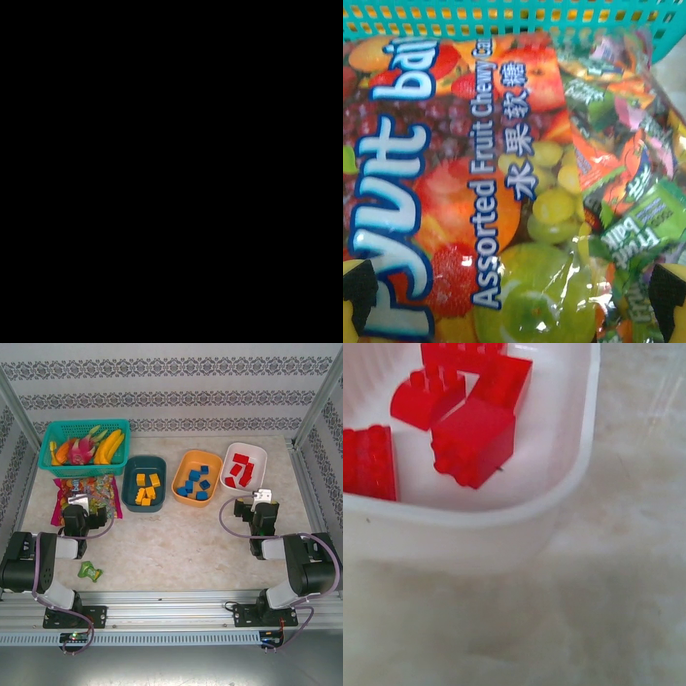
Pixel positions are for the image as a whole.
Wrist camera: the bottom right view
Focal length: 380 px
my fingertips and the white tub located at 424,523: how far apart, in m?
It's 0.053 m.
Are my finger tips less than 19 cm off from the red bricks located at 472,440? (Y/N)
Y
